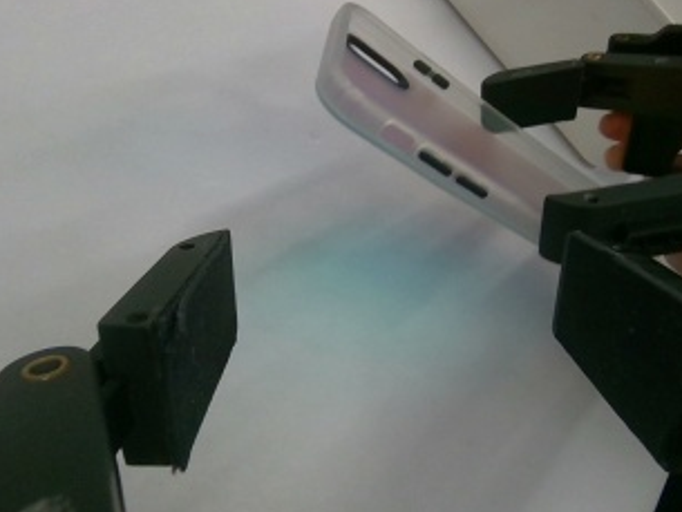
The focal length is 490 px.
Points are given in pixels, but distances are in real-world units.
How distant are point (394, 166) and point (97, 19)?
158mm

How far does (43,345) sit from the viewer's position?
157 mm

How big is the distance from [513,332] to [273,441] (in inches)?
5.36

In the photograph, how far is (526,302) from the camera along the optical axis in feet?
0.852

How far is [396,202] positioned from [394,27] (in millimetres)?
138

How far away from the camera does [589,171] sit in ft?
1.112

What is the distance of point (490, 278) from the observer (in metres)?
0.256

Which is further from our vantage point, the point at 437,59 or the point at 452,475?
the point at 437,59

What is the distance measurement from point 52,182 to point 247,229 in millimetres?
74

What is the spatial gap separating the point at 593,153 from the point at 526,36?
0.302ft

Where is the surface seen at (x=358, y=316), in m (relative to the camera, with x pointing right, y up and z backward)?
(0.008, -0.026, -0.212)

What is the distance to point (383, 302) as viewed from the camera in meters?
0.221

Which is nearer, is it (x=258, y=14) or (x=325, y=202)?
(x=325, y=202)

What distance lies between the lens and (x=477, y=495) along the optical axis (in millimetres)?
199

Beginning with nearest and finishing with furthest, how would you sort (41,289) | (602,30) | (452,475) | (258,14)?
(41,289) → (452,475) → (258,14) → (602,30)

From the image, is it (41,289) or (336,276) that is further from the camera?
(336,276)

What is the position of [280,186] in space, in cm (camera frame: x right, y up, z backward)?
(-2.8, 3.2, -22.4)

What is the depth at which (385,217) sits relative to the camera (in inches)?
9.57

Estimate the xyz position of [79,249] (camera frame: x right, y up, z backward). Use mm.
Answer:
(-94, 2, -175)

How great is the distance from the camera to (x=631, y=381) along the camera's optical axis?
8.3 cm

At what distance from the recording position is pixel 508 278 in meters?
0.262

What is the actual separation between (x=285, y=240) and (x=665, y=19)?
0.832ft

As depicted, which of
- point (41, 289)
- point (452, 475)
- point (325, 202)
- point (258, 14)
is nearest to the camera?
point (41, 289)
